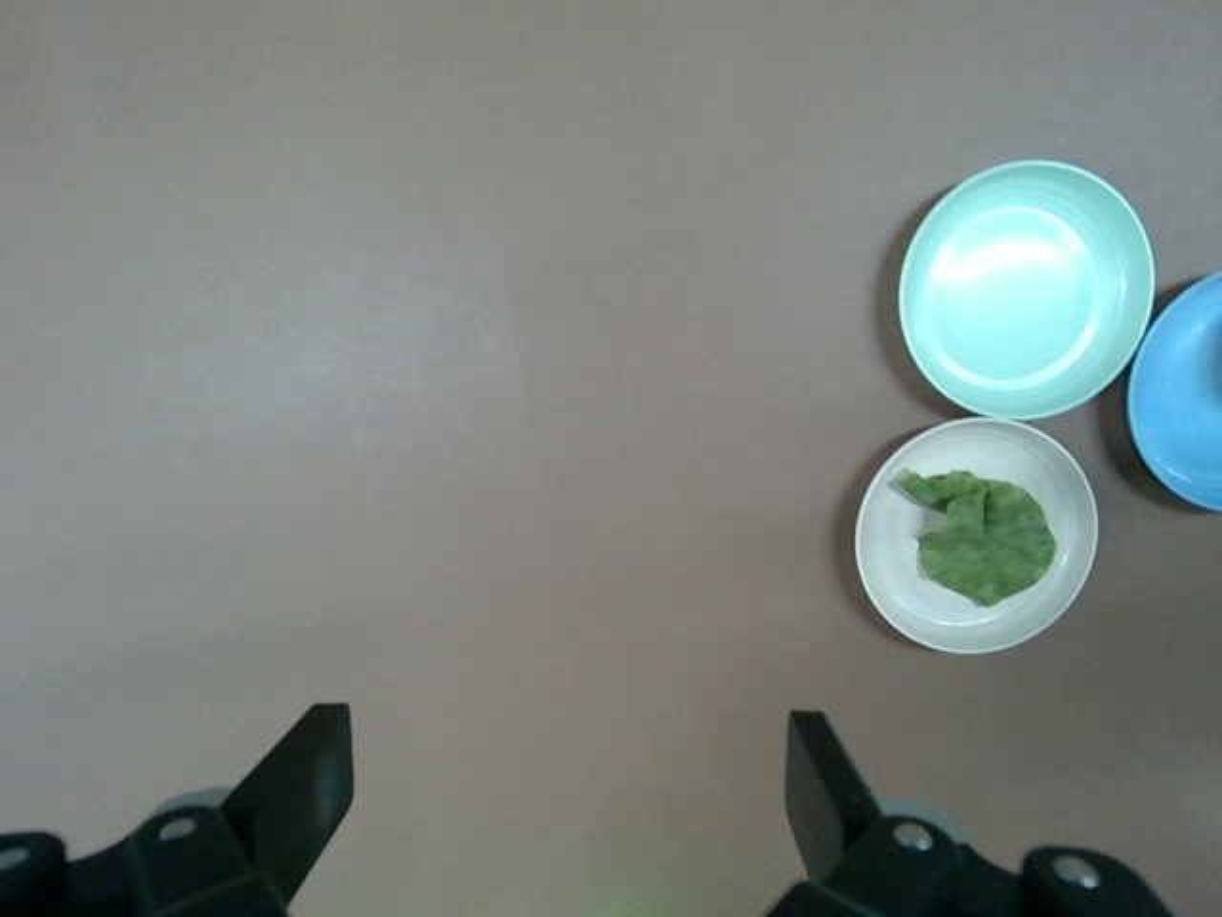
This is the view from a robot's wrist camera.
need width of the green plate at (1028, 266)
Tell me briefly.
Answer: Looks like 19.8 cm.
